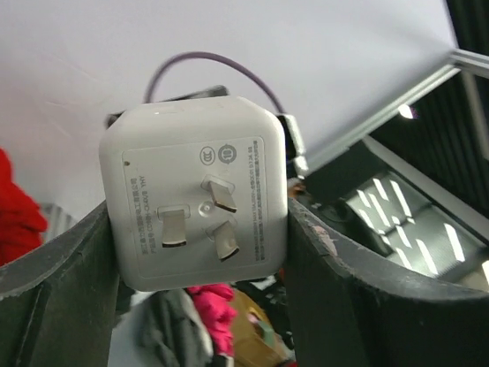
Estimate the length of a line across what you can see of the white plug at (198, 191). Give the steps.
Actual size ~ 5.6 cm
Edges: (106, 201), (285, 183)
Size in the image = sqrt((285 - 106)**2 + (201 - 183)**2) = 180 px
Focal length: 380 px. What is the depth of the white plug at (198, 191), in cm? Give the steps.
Depth = focal length * actual size / size in the image = 380 * 5.6 / 180 = 11.8 cm
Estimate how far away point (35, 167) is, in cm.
77.3
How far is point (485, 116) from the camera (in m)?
3.401
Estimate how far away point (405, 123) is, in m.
4.546
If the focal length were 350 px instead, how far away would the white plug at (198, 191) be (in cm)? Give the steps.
Depth = focal length * actual size / size in the image = 350 * 5.6 / 180 = 10.9 cm
